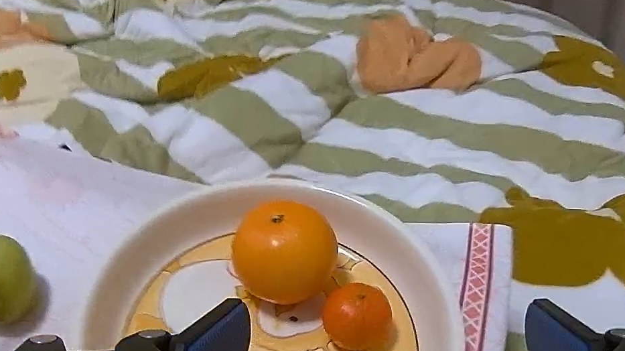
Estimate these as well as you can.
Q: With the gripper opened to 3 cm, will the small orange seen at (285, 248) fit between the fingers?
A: no
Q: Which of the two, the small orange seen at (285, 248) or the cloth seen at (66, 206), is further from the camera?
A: the cloth
